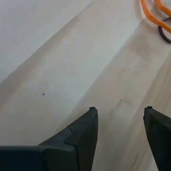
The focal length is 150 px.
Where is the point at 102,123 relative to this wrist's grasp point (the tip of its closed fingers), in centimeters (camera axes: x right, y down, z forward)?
(-1.3, 0.9, 1.0)

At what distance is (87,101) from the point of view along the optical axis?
0.117 metres

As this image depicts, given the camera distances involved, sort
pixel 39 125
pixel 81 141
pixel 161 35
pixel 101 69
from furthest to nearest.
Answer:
pixel 161 35 → pixel 101 69 → pixel 39 125 → pixel 81 141

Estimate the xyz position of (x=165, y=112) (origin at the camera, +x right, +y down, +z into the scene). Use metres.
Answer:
(0.074, 0.025, 0.135)

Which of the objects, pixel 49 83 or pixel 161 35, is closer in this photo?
pixel 49 83

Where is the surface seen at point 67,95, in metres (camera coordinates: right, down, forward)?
(-0.012, 0.007, 0.114)

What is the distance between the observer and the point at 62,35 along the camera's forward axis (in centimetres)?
12.2

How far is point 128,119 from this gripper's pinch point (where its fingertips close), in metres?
0.021

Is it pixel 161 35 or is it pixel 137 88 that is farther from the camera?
pixel 161 35

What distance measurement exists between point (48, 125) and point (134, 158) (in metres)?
0.072

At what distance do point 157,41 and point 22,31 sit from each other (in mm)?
123

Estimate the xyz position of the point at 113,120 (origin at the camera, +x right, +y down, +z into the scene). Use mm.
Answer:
(22, 27, 119)

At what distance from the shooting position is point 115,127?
119 mm

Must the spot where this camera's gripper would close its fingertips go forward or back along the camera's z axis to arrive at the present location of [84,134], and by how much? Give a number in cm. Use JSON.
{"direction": "back", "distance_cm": 3.8}

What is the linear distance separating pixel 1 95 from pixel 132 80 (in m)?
0.098

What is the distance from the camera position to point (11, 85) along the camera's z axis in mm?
105

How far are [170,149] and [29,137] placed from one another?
82 millimetres

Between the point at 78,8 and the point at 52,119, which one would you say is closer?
the point at 52,119

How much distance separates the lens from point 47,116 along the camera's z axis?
10.7 centimetres

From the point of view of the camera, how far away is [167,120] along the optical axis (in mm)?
77

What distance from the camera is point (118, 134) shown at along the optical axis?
0.118 metres

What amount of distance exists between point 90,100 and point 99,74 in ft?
0.075

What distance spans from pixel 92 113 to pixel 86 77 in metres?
0.036

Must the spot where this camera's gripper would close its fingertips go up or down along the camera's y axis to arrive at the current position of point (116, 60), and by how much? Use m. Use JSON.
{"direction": "up", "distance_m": 0.042}

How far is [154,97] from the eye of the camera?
13.5 cm

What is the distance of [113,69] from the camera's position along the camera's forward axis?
0.128 meters

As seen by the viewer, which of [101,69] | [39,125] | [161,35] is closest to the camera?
[39,125]
